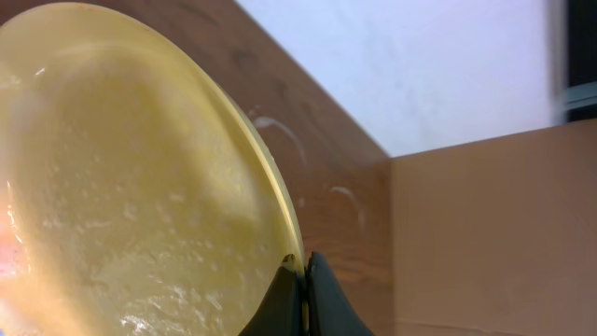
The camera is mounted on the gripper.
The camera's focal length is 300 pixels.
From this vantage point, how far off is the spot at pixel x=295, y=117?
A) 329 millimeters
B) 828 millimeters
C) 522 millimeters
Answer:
C)
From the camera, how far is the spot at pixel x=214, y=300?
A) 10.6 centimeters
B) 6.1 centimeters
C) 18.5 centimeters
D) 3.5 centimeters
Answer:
A)
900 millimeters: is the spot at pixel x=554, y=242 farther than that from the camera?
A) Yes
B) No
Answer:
B)
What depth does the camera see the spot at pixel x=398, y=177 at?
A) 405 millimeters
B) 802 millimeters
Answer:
B)
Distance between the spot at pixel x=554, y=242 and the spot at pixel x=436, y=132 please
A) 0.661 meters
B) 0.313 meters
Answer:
B)
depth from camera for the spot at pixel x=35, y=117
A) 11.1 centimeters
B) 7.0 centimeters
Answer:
A)
